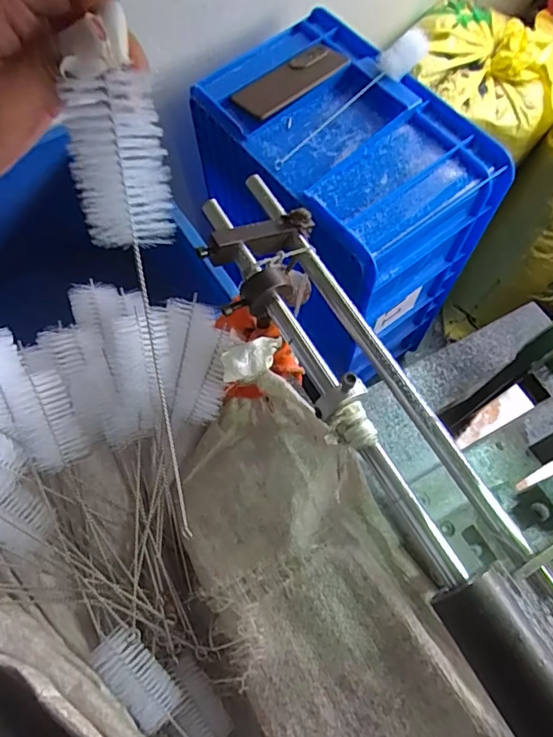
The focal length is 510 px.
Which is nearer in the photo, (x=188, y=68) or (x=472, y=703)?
(x=472, y=703)

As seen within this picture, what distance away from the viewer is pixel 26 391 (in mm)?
381

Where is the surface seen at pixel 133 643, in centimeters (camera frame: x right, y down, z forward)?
(-11.0, 21.2, 39.1)

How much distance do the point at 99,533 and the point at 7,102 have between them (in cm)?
32.6

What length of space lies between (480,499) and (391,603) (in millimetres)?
116

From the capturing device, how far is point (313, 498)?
0.41 meters

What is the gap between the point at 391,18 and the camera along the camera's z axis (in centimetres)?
103.3

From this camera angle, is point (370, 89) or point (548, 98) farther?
point (548, 98)

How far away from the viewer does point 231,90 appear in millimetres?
785

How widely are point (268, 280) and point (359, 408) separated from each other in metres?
0.12

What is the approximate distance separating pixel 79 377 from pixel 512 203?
1.00 m

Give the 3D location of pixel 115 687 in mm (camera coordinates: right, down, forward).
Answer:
(-119, 235, 374)

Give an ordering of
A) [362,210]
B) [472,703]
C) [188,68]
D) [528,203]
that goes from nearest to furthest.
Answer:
[472,703] < [362,210] < [188,68] < [528,203]

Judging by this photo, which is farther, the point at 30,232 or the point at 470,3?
the point at 470,3

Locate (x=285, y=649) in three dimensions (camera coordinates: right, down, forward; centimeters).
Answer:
(0.7, 21.6, 38.9)

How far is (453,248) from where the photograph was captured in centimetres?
78.8

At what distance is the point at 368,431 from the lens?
34.2 cm

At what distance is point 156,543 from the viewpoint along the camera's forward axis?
42.5cm

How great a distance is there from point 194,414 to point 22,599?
184 millimetres

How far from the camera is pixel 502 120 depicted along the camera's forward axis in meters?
0.91

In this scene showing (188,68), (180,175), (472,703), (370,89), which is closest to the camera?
(472,703)

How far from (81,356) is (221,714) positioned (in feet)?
1.04

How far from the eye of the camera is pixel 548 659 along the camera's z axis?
28.0 cm
